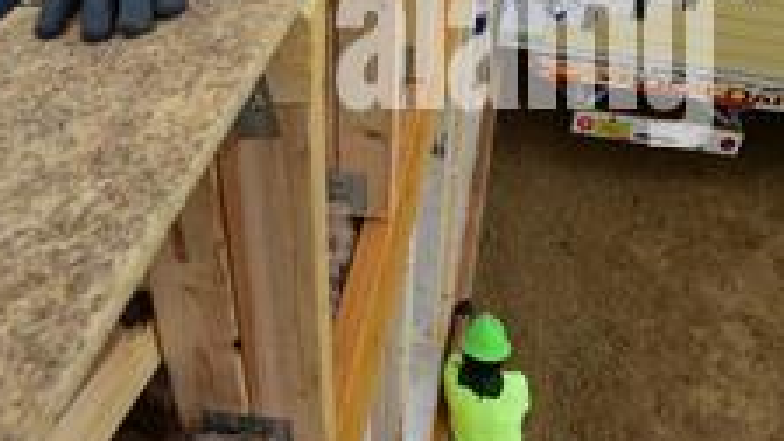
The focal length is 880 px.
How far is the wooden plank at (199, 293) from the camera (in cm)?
131.7
